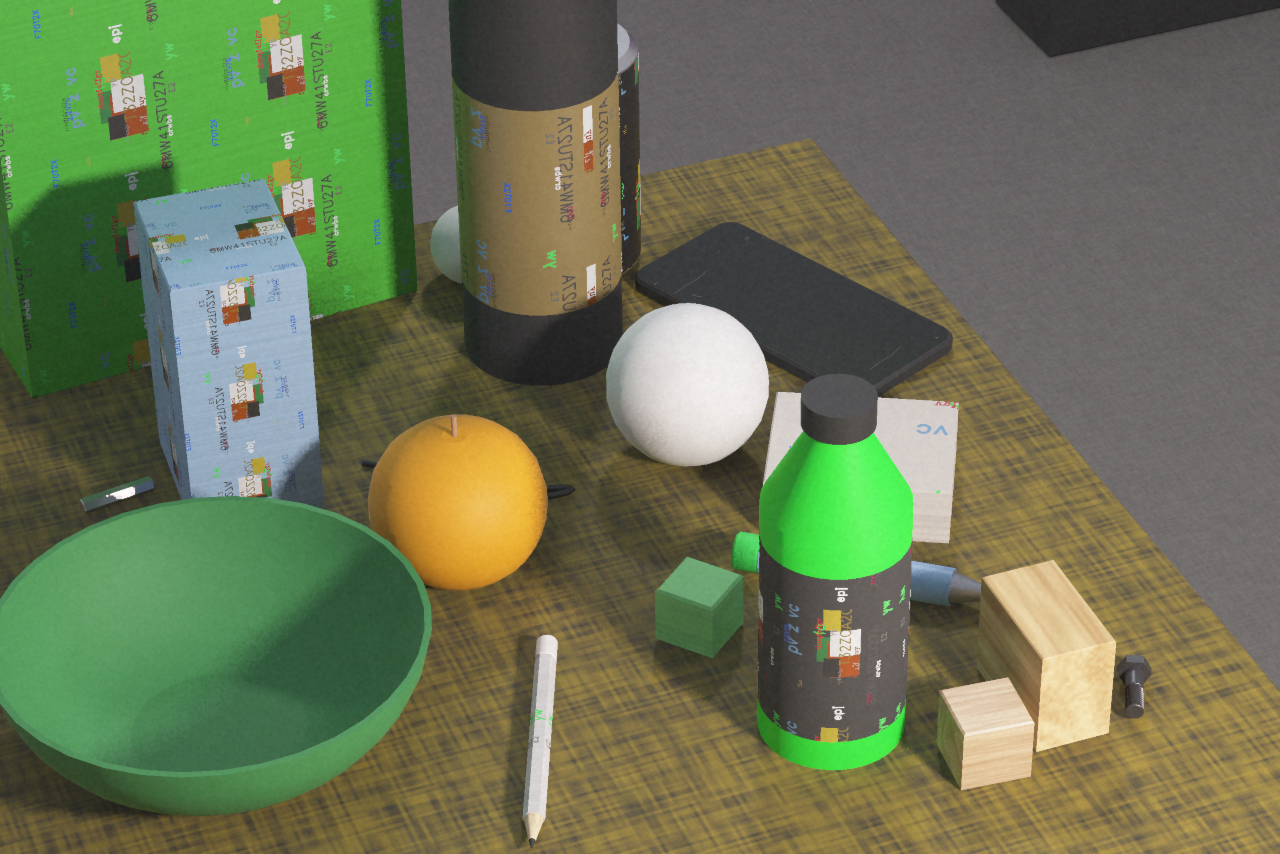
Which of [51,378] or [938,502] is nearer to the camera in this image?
[938,502]

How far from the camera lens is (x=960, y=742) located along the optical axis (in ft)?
4.77

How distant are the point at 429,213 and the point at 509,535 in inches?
61.07

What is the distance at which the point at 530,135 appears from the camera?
5.323ft

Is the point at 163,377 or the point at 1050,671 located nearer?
the point at 1050,671

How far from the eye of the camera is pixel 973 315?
2.93m

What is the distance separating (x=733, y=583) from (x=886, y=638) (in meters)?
0.11

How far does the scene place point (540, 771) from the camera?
146.5cm

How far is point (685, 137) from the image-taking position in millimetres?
3167

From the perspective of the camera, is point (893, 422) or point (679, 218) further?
point (679, 218)

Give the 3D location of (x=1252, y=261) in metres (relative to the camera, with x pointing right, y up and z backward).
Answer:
(0.508, 0.137, -2.994)

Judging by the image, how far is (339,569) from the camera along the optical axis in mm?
1530

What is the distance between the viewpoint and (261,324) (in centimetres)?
155.7

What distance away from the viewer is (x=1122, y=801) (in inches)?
57.46

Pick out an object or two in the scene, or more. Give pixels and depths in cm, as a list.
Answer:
- bottle (834, 586): 142.1 cm

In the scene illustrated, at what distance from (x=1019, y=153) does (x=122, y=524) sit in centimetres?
172.4

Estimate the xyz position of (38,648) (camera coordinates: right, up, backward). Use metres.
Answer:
(-0.250, -0.092, -1.497)

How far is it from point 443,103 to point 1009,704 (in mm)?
1830
